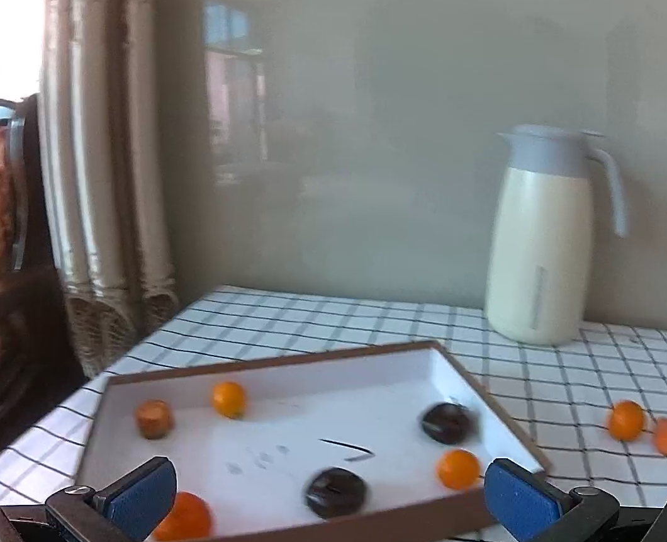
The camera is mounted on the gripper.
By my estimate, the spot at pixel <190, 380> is 41.2 cm from the camera.
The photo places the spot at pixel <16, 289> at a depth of 64.2 cm.
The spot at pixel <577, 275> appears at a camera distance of 52.0 cm.
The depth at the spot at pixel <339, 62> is 64.1 cm.
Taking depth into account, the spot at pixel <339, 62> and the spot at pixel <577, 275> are 43.4 cm apart.
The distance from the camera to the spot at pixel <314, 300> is 69.9 cm.
